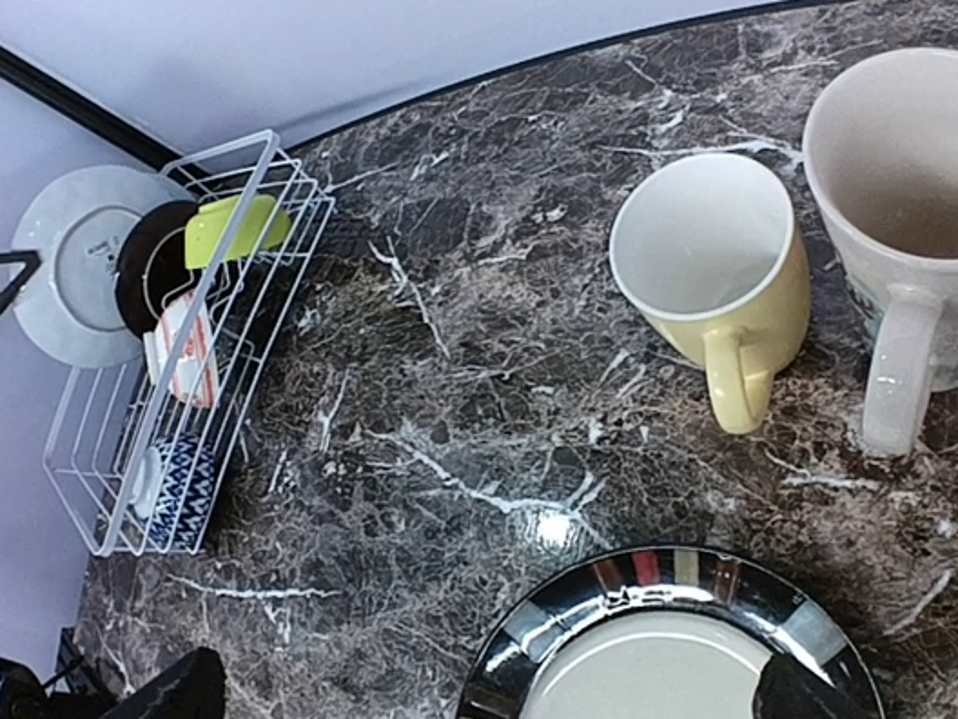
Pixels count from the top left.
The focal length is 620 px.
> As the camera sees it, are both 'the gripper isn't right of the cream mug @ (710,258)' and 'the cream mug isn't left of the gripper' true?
yes
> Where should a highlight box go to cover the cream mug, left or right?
right
